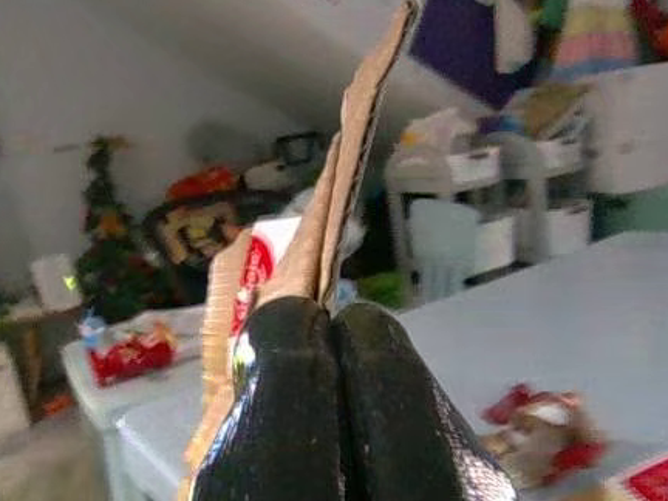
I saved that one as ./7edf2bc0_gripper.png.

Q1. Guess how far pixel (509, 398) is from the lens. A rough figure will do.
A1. 0.34 metres

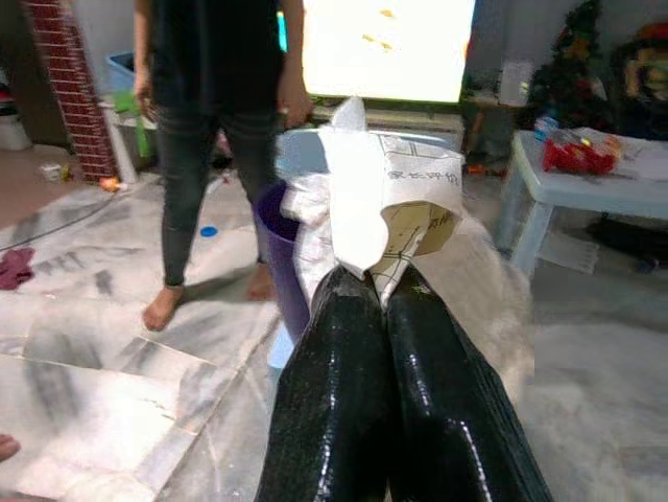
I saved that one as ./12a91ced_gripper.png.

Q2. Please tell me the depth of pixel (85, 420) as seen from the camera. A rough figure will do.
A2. 1.01 metres

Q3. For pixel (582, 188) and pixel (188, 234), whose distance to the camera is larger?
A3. Pixel (188, 234)

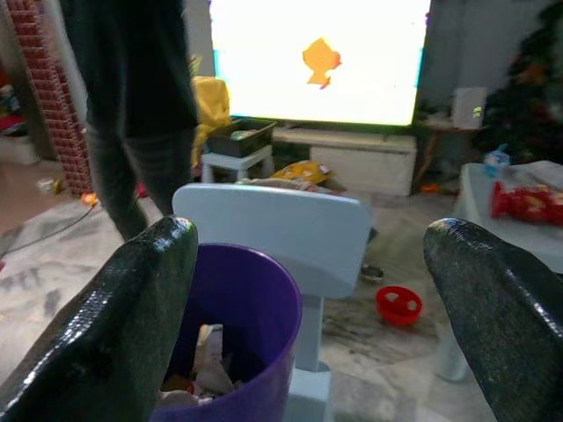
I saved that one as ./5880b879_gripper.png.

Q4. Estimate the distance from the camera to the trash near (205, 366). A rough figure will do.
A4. 0.57 metres

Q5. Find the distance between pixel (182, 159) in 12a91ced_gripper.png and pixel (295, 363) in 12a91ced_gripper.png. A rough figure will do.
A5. 1.18 metres

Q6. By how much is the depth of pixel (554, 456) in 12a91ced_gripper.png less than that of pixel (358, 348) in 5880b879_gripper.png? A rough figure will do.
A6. 0.16 metres

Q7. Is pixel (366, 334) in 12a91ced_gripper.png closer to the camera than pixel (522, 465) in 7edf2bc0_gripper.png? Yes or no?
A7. Yes

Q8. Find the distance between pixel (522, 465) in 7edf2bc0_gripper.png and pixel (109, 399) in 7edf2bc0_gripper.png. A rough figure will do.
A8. 1.01 metres

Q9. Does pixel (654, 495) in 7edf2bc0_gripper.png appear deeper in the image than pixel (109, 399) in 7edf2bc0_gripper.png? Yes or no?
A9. No

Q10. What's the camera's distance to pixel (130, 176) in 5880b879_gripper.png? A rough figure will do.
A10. 1.06 metres

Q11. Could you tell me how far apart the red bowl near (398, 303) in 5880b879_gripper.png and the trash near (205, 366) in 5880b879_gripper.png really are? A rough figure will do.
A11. 0.83 metres

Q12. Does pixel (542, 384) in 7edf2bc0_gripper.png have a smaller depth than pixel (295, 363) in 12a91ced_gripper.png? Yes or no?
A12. No

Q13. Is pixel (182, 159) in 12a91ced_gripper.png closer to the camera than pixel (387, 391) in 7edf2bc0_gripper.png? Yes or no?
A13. No

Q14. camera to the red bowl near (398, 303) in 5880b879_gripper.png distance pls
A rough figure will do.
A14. 1.21 metres

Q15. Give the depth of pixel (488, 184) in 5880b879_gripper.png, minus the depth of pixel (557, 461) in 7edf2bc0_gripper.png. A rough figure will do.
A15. 0.71 metres

